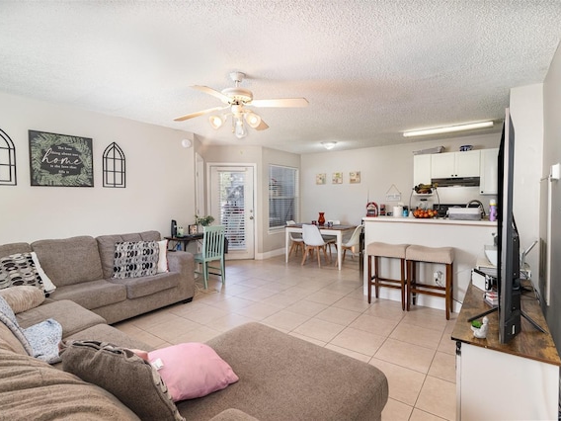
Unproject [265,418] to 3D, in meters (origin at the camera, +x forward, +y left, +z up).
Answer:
(1.12, 0.06, -0.81)

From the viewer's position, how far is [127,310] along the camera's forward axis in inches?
122

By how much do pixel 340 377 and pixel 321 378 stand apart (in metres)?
0.09

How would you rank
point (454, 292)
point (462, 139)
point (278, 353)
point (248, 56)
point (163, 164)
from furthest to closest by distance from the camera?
point (462, 139)
point (163, 164)
point (454, 292)
point (248, 56)
point (278, 353)

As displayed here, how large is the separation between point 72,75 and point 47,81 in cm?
36

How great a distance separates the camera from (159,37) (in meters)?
2.04

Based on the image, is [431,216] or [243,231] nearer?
[431,216]

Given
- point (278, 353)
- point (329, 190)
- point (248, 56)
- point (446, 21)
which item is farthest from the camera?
point (329, 190)

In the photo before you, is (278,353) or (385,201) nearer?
(278,353)

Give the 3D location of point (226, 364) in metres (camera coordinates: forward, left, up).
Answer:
(1.40, 0.26, -0.75)

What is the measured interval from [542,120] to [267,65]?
9.01 ft

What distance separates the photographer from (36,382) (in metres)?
0.72

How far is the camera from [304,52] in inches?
89.6

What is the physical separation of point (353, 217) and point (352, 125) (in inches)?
113

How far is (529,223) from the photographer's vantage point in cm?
292

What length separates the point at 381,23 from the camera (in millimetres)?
1890

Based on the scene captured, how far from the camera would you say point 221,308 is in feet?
11.8

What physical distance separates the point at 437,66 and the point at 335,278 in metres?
3.41

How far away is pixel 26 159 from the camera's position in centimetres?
323

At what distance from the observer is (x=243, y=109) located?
2.70 metres

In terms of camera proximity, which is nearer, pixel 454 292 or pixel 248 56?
pixel 248 56

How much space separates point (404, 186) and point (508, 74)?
357cm

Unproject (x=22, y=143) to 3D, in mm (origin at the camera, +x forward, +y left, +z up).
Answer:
(3196, 2884, 743)
